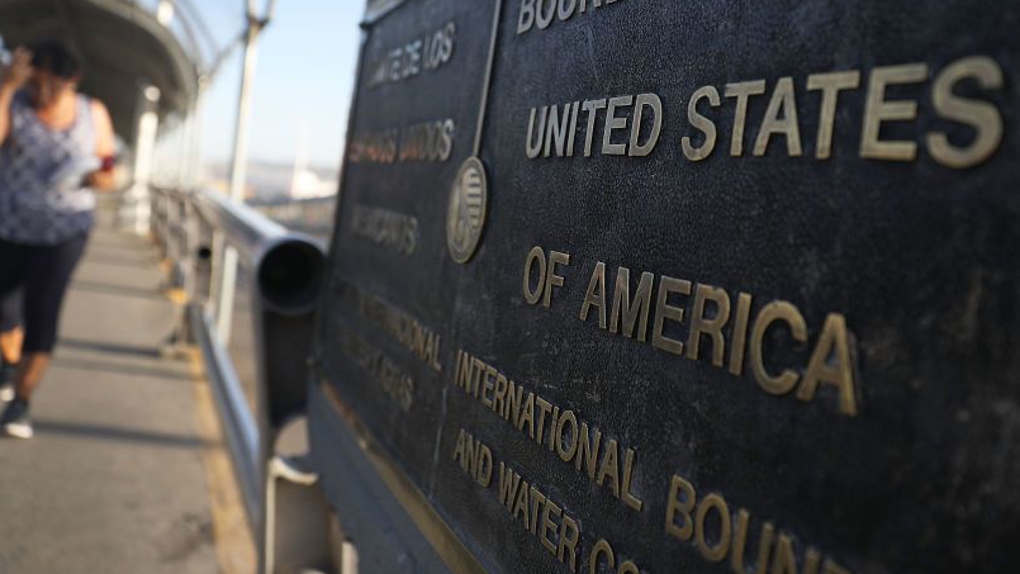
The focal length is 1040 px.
1. Distance of the woman's dark capri pants from the lens, in centimeters? A rough figure will do.
429 centimetres
2. Assess if pixel (716, 66) is at a larger distance from the camera than the woman walking. (Y/N)
N
3. Distance from camera to pixel (658, 255): does it exceed 400 centimetres? (Y/N)
N
4. Let me know the depth of pixel (820, 323). Use centimeters. A rough figure will do.
161 centimetres
5. Not the pixel distance, the real one: how far is the woman's dark capri pants seen at (32, 283) from the woman walking seen at (34, 209), in centimeters? A rough figure will do.
32 centimetres
6. Depth estimate for pixel (203, 302), please. Use centimeters. A rough figure will do.
596 centimetres
